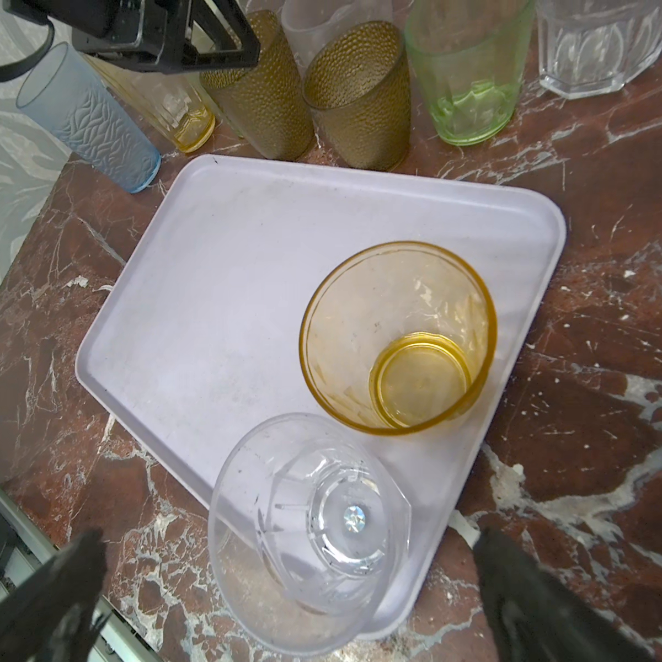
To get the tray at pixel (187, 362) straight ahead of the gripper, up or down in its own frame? Down.
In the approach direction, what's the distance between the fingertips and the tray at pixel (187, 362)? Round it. 0.23 m.
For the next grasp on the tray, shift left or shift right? Left.
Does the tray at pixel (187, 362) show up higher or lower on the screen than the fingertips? Higher.
